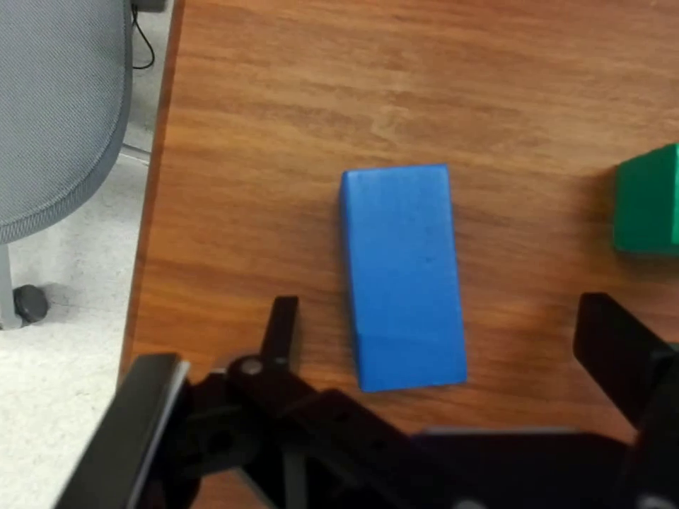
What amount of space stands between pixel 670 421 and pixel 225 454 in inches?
3.24

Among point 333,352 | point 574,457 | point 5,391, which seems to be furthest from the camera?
point 5,391

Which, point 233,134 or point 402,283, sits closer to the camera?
point 402,283

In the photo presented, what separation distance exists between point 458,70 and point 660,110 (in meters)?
0.071

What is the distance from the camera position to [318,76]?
176mm

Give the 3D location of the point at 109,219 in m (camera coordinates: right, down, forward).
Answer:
(-0.421, -0.064, 0.966)

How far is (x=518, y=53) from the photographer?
176 millimetres

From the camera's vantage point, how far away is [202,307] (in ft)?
0.571

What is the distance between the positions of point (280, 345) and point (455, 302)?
4.9 centimetres

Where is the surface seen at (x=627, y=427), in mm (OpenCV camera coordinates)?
(98, 59, 174)

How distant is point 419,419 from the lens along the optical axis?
17.4 centimetres

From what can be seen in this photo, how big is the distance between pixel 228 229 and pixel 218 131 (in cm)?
3.3

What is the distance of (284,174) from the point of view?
0.574ft

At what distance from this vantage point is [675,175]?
142mm

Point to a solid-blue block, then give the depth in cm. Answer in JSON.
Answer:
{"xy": [407, 279], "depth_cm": 14.1}

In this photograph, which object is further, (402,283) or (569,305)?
(569,305)

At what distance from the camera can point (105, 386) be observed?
0.971 m

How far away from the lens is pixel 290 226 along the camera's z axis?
0.175 m
